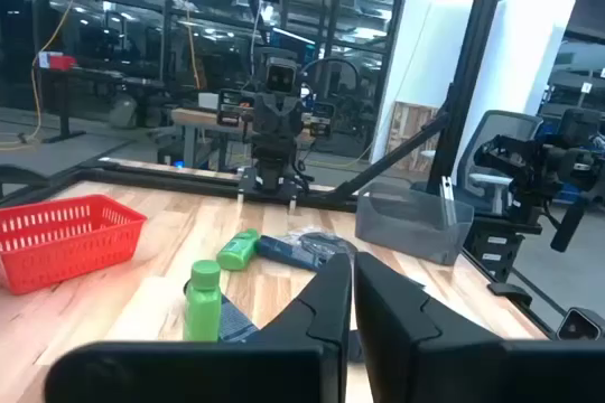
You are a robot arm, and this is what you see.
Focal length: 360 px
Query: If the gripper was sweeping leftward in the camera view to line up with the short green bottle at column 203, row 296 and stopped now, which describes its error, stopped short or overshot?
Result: Stopped short.
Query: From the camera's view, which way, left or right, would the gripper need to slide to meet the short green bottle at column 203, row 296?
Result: Left.
